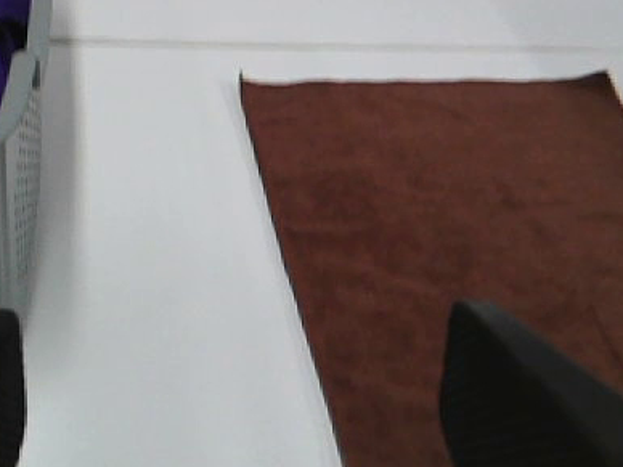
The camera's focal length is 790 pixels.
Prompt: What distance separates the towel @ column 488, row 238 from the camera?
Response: 56.5 centimeters

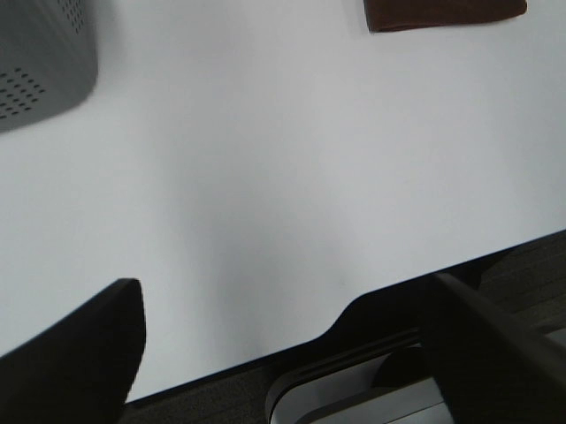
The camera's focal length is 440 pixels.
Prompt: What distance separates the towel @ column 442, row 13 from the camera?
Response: 47.5 centimeters

